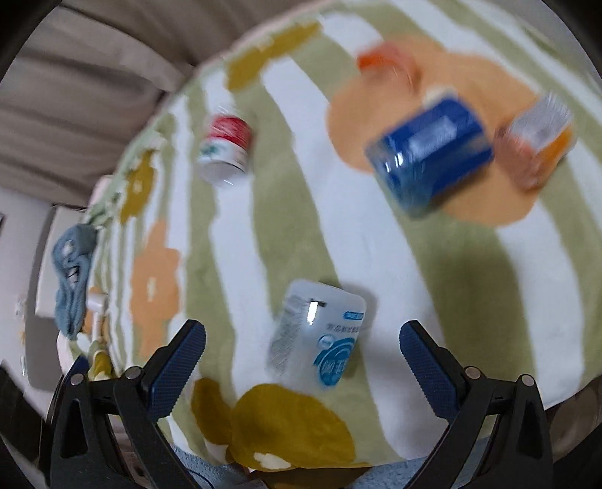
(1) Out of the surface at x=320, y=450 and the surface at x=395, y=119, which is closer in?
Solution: The surface at x=320, y=450 is in front.
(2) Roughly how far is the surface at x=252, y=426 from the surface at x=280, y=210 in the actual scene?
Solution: Roughly 9.6 inches.
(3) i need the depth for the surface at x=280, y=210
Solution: 9.8 inches.
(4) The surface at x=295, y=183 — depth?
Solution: The surface at x=295, y=183 sits about 9.8 inches away.
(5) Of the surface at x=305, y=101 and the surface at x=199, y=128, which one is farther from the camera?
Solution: The surface at x=199, y=128 is further away.
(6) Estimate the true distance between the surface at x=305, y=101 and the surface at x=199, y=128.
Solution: Approximately 11.1 inches.
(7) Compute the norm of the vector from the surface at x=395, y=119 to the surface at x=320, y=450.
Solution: Around 13.6 inches, point to point.
